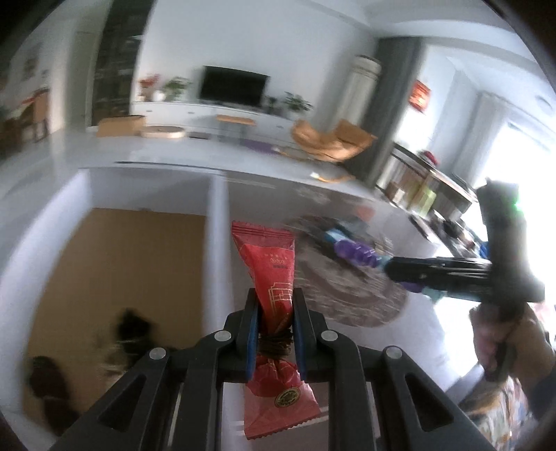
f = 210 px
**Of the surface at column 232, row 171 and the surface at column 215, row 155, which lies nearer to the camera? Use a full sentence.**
Of the surface at column 232, row 171 and the surface at column 215, row 155, the one in front from the camera's view is the surface at column 232, row 171.

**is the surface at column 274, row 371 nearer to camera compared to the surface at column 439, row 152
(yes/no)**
Yes.

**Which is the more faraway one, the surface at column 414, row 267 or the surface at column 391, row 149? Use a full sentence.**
Seen from the camera, of the surface at column 414, row 267 and the surface at column 391, row 149 the further one is the surface at column 391, row 149.

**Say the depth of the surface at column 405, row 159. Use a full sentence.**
The picture puts the surface at column 405, row 159 at a depth of 2.14 metres.

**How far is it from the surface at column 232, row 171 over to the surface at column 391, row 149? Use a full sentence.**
The surface at column 232, row 171 and the surface at column 391, row 149 are 2.50 metres apart.

